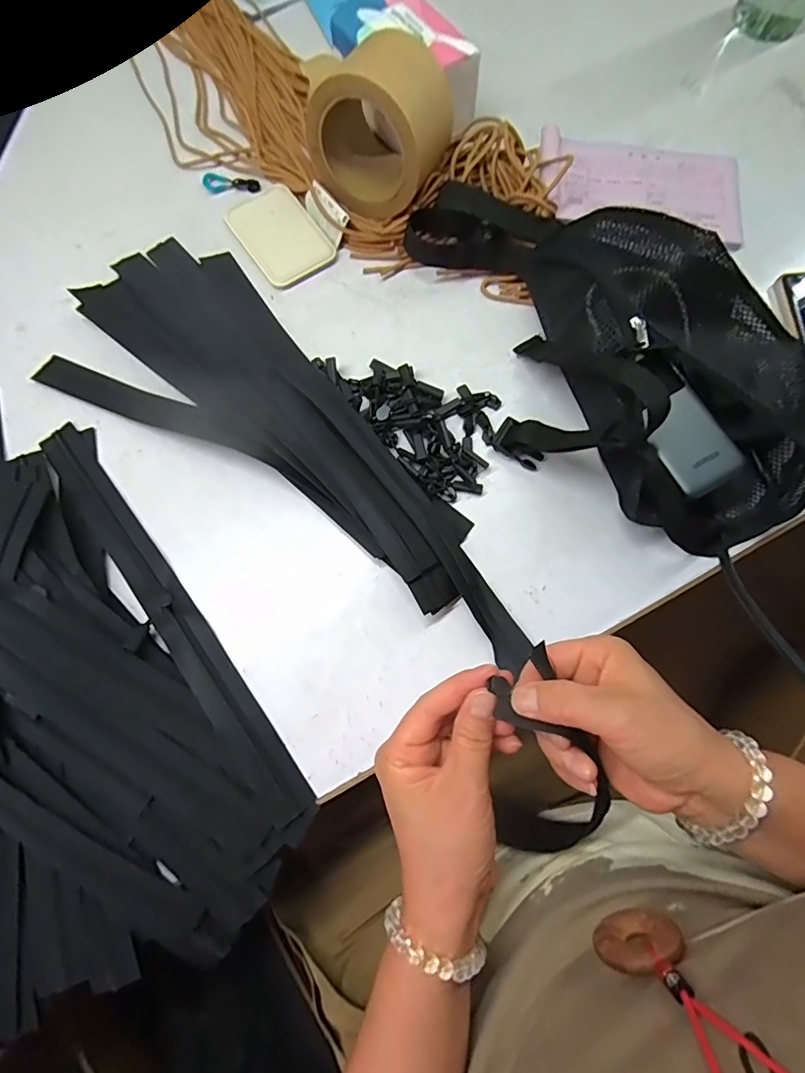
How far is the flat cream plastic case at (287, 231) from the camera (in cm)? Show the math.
Edges: (252, 196), (310, 276)
Real size ≈ 9.2 cm
Size in pixels = √((310 - 252)² + (276 - 196)²) = 99 px
Focal length ≈ 500 px
Depth = focal length × real size / size in pixels = 500 × 9.2 / 99 = 46.5 cm
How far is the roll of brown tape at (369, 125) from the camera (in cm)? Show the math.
Edges: (382, 30), (382, 221)
Real size ≈ 16.3 cm
Size in pixels = 221 - 30 = 191 px
Depth = focal length × real size / size in pixels = 500 × 16.3 / 191 = 42.7 cm
